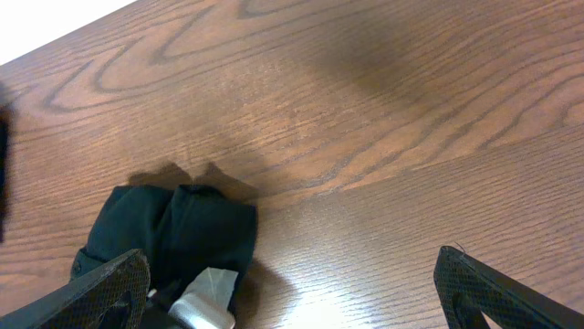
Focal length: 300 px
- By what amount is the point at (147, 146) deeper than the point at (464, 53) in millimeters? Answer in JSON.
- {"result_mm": 81}
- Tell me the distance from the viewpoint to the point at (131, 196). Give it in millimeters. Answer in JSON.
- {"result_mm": 323}
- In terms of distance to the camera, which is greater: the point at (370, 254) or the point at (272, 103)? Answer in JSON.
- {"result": "point at (272, 103)"}
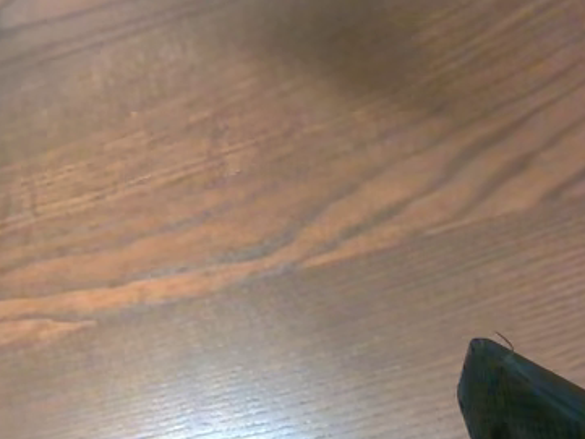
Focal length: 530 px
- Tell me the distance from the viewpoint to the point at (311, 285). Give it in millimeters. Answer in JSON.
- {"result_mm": 330}
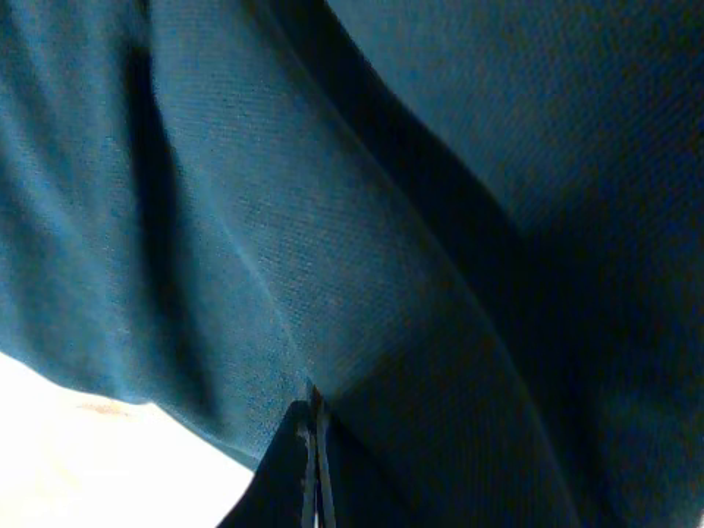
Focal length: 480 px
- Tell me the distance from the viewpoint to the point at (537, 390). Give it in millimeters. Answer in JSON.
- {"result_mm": 97}
